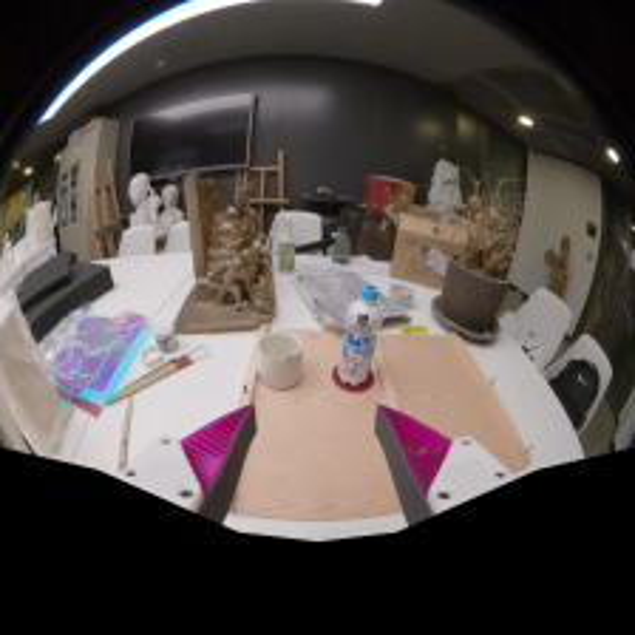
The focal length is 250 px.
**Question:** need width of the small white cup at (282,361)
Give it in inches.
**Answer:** 3.1in

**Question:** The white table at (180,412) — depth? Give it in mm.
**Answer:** 384mm

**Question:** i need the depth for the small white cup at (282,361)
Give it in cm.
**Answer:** 43.1cm

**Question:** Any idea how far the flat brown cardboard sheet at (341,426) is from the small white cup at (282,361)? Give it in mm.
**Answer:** 158mm

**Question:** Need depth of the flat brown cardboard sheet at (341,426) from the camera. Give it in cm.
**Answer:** 40.6cm

